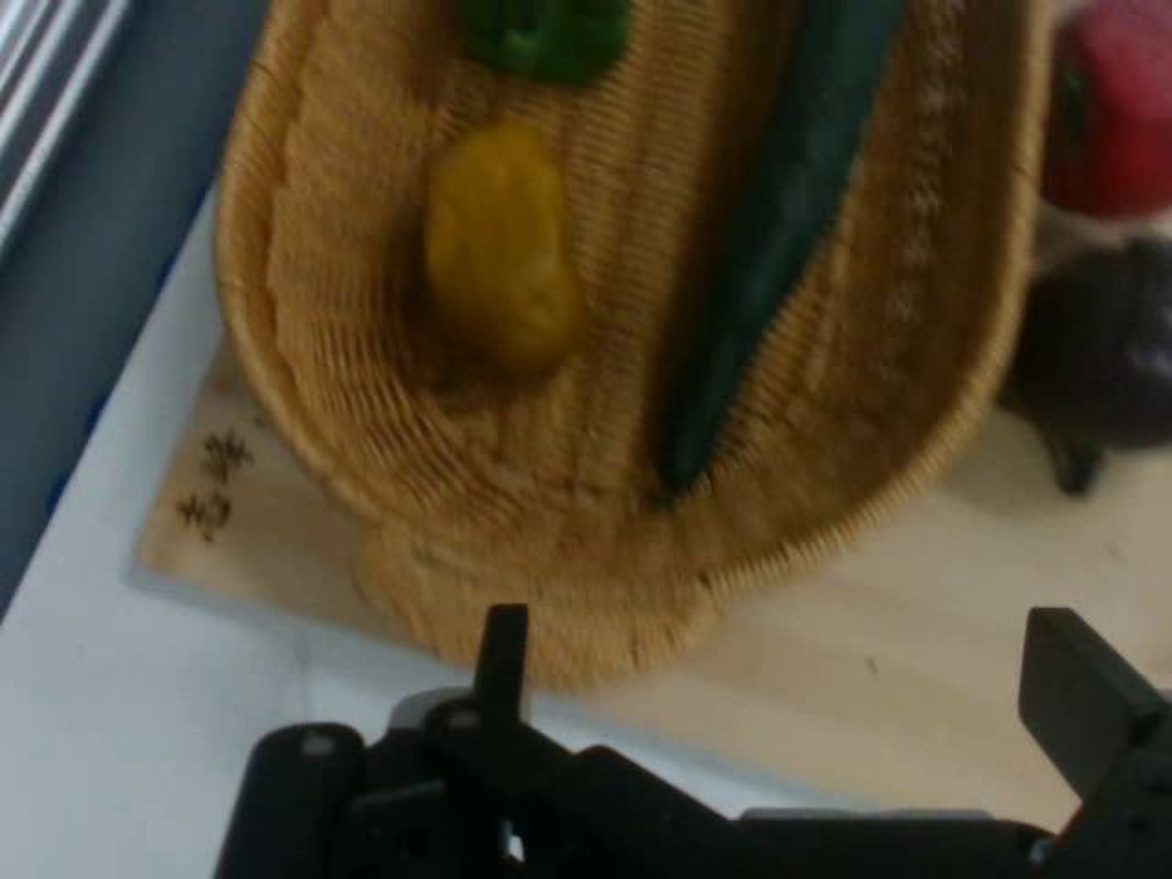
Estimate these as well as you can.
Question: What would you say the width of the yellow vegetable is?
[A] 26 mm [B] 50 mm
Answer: B

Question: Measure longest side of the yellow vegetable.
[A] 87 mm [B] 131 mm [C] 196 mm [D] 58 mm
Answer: A

